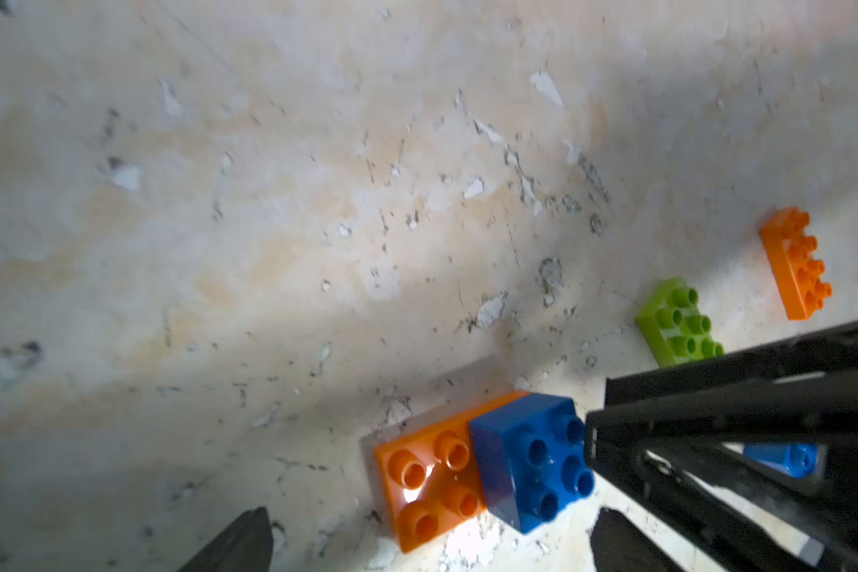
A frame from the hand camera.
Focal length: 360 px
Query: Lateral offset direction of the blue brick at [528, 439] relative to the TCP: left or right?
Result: Right, no doubt.
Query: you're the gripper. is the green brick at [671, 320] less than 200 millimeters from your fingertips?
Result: yes
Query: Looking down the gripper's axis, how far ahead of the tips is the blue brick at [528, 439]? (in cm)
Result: The blue brick at [528, 439]: 1.9 centimeters.
